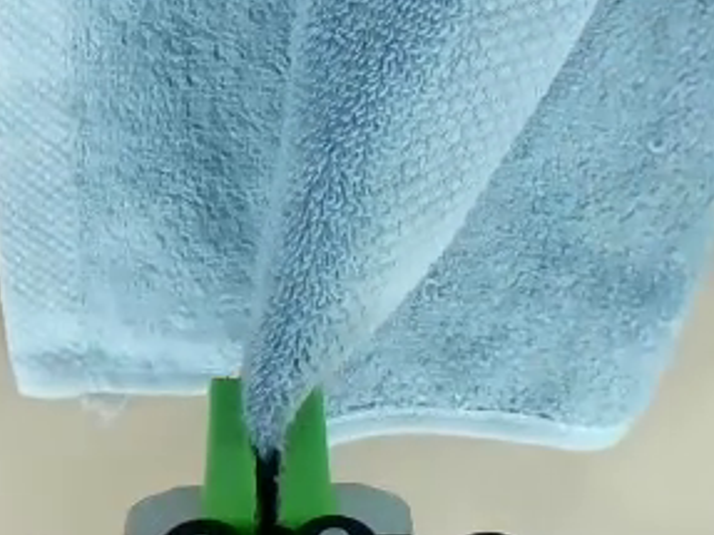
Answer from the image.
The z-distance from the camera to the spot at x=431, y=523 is 0.264 m.
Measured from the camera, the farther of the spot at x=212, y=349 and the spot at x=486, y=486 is the spot at x=486, y=486.
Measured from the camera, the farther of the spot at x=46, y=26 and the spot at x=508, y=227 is the spot at x=508, y=227.
